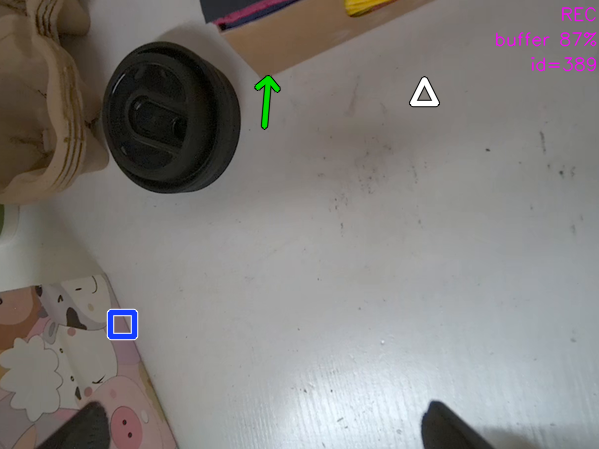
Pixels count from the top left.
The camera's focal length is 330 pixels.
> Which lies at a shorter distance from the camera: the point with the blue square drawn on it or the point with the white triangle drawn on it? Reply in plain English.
The closer one is the point with the white triangle drawn on it.
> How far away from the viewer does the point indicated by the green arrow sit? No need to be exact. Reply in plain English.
I'd estimate 22 cm.
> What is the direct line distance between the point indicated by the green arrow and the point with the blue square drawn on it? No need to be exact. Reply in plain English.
Roughly 21 cm in a straight line.
